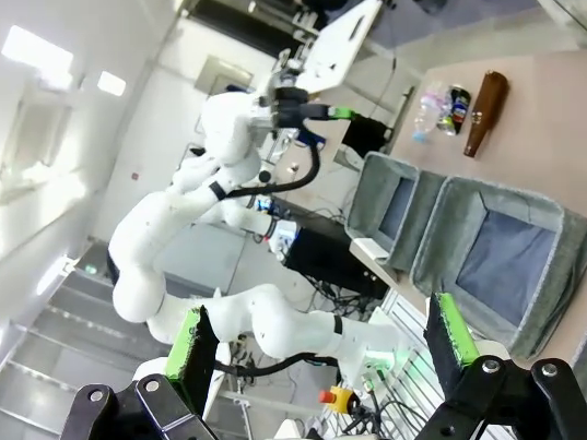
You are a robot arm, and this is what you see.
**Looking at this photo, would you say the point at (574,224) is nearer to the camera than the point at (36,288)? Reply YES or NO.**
YES.

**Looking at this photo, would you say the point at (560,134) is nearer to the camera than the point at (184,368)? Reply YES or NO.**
NO.

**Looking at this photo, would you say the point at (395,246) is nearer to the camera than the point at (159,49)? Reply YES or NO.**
YES.

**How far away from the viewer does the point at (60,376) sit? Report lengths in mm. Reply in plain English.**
In this image, the depth of the point at (60,376) is roughly 2748 mm.

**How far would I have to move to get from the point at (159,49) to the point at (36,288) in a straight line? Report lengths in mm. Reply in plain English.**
The 3D distance between the point at (159,49) and the point at (36,288) comes to 3496 mm.

